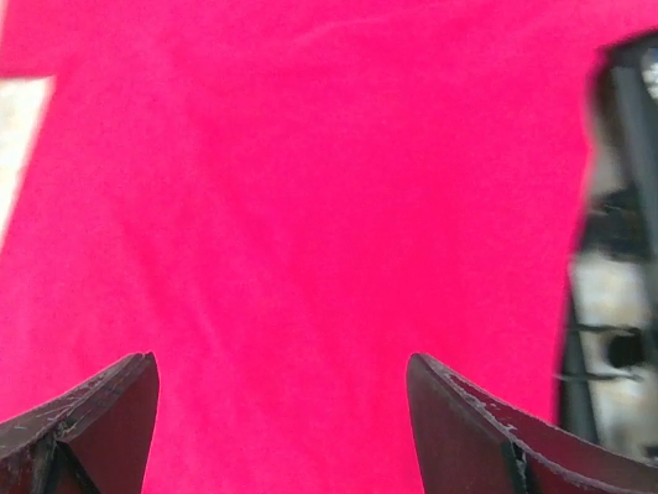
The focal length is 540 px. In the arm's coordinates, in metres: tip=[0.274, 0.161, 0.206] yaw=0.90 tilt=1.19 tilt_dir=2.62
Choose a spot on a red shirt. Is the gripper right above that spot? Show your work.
Red shirt: pixel (287, 275)
Where the gripper would land: (395, 413)
Error right in the image ~ -0.067 m
Error up in the image ~ 0.092 m
Image right, in the arm's axes = (cos(yaw), sin(yaw)) = (cos(0.90), sin(0.90)) = (0.622, 0.783)
Image up, in the arm's axes = (-sin(yaw), cos(yaw)) = (-0.783, 0.622)
Move = error right * image right + error up * image up = -0.067 * (0.622, 0.783) + 0.092 * (-0.783, 0.622) = (-0.114, 0.005) m
Target = tip + move = (0.274, 0.161) + (-0.114, 0.005) = (0.160, 0.166) m
Distance to move = sqrt((-0.114)**2 + 0.005**2) = 0.114 m
Lined up (within 0.02 m)? 0.114 >= 0.02, so no
